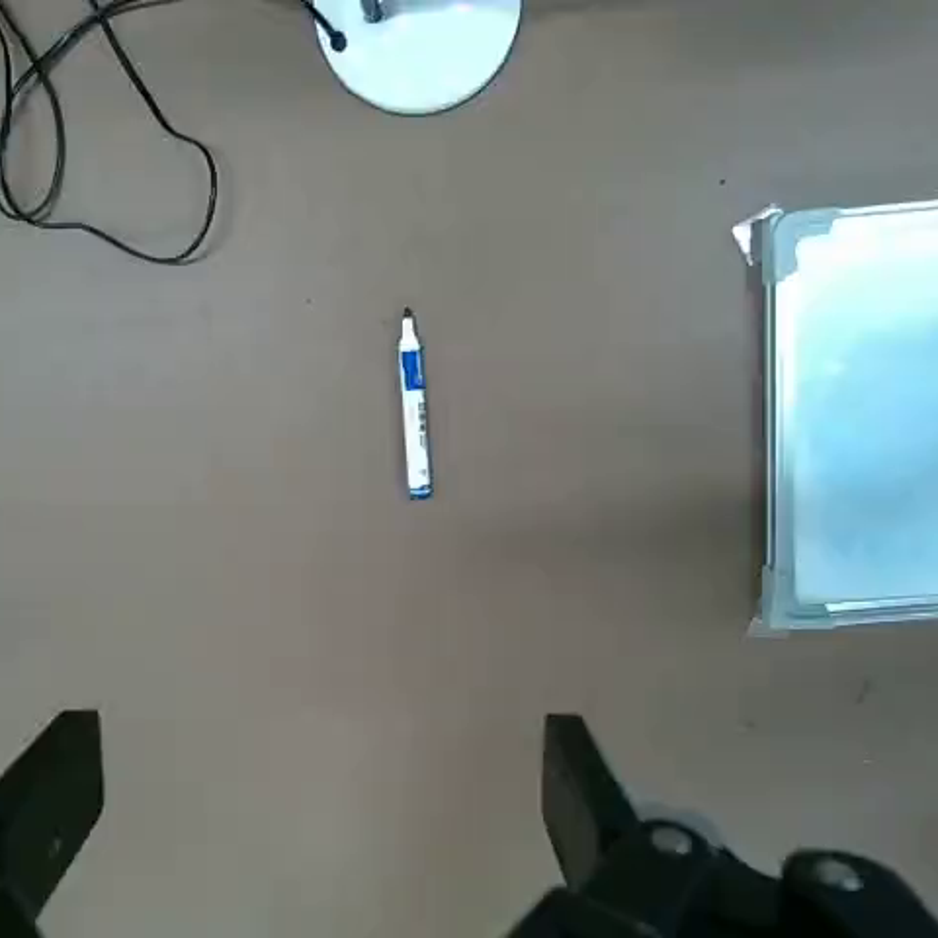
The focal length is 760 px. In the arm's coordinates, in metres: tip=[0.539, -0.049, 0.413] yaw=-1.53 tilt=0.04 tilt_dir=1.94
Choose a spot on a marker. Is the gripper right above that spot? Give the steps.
Marker: pixel (417, 411)
Where the gripper would land: (385, 471)
Offset right in the image ≈ 0.023 m
Offset up in the image ≈ 0.045 m
Image right, in the arm's axes = (cos(yaw), sin(yaw)) = (cos(-1.53), sin(-1.53)) = (0.041, -0.999)
Image up, in the arm's axes = (-sin(yaw), cos(yaw)) = (0.999, 0.041)
Move = offset right × image right + offset up × image up = 0.023 × (0.041, -0.999) + 0.045 × (0.999, 0.041) = (0.046, -0.021) m
Target = tip + move = (0.539, -0.049) + (0.046, -0.021) = (0.585, -0.070) m
Distance to move = √(0.046² + (-0.021)²) = 0.051 m
Lined up (within 0.02 m)? 0.051 ≥ 0.02, so no
